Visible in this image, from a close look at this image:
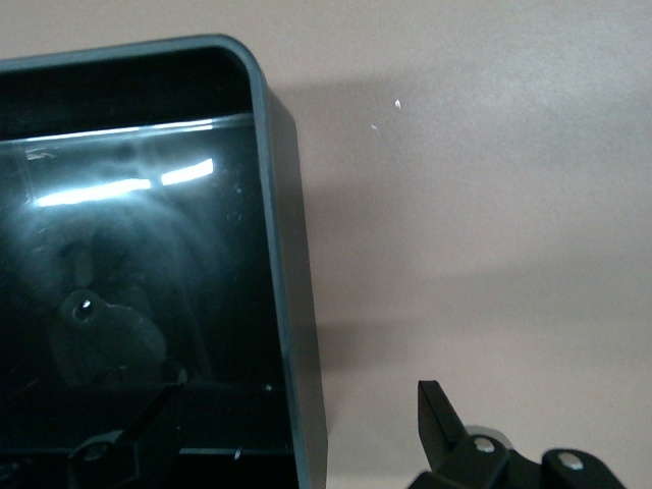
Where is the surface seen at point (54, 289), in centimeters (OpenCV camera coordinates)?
(-18.0, 2.9, 25.7)

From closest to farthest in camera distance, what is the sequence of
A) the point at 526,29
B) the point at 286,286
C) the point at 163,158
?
the point at 286,286
the point at 526,29
the point at 163,158

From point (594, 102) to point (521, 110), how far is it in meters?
0.04

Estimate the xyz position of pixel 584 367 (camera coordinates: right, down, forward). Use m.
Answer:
(0.153, 0.072, 0.233)

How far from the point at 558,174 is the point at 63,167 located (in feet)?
0.94

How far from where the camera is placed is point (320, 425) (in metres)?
0.22

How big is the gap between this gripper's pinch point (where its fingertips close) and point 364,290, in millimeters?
87

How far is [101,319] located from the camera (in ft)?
0.85

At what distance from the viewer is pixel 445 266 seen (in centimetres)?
22.9

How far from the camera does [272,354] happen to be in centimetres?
25.2

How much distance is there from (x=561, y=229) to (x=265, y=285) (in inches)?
6.83

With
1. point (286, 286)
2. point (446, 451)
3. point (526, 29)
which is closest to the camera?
point (446, 451)

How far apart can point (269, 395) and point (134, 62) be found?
8.18 inches

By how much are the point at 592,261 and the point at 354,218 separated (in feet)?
0.45

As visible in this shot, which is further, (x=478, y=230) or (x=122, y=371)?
(x=122, y=371)

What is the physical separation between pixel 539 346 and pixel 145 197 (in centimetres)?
25.3

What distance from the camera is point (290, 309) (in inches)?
5.58

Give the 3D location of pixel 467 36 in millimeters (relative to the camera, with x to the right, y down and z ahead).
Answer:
(72, -108, 202)

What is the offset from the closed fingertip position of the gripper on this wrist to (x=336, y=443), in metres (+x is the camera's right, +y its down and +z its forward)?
(0.016, 0.073, 0.100)

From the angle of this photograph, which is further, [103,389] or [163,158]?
[103,389]

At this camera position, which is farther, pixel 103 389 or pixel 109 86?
pixel 103 389

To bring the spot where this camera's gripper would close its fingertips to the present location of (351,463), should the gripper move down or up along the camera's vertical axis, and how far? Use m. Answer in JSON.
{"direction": "down", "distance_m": 0.088}

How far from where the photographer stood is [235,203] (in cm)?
23.2

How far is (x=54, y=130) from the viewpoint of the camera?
23.0 cm

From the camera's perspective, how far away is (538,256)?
0.22m

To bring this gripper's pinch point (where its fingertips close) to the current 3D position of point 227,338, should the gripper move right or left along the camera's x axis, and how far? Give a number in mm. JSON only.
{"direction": "left", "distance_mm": 54}

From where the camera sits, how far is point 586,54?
0.20 m
